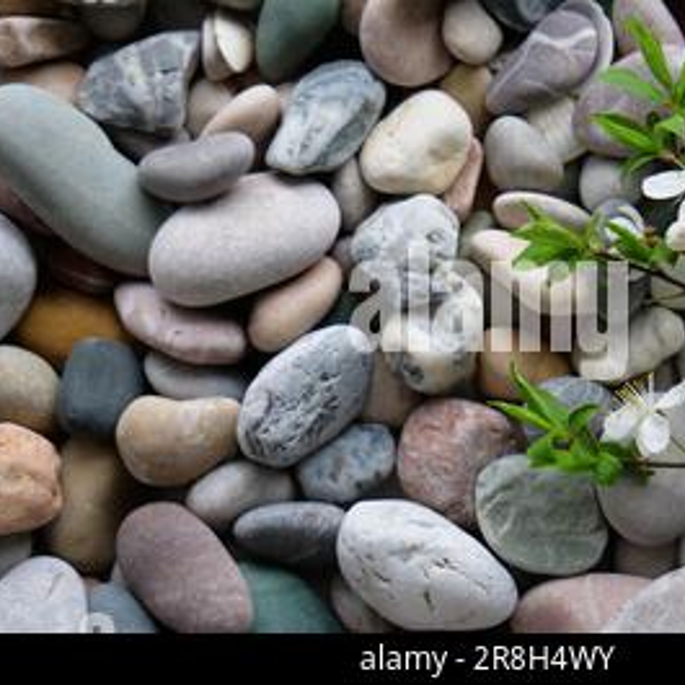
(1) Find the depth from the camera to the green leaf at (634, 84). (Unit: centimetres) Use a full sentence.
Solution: Along the camera's viewing axis, the green leaf at (634, 84) is 43.3 centimetres out.
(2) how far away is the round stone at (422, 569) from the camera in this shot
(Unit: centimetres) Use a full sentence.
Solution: The camera is separated from the round stone at (422, 569) by 43.5 centimetres.
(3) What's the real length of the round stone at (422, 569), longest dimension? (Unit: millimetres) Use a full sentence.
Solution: The longest side of the round stone at (422, 569) is approximately 41 millimetres.
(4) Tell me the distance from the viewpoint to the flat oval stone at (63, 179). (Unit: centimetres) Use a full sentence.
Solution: Looking through the camera, the flat oval stone at (63, 179) is about 44.7 centimetres away.
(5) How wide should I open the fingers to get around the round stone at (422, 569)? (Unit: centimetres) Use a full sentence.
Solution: A gripper closing on the round stone at (422, 569) needs an opening of about 2.5 centimetres.
